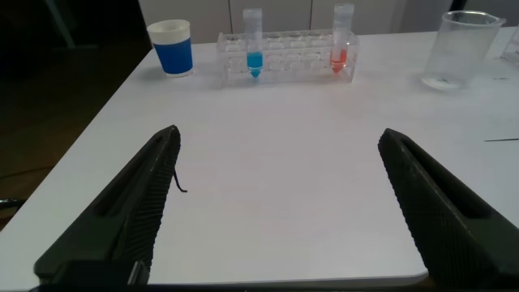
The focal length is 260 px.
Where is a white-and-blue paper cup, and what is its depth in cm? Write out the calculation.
Location: (170, 35)
Opposite edges: (167, 20), (172, 76)
Size in pixels = √((172 - 167)² + (76 - 20)²) = 56 px
Physical size ≈ 10.5 cm
Distance from the camera = focal length · physical size / size in pixels = 260 · 10.5 / 56 = 48.8 cm
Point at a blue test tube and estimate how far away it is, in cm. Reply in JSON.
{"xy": [253, 15], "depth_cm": 41.8}
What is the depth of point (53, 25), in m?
2.83
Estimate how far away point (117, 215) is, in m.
0.07
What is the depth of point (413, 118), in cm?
37.7
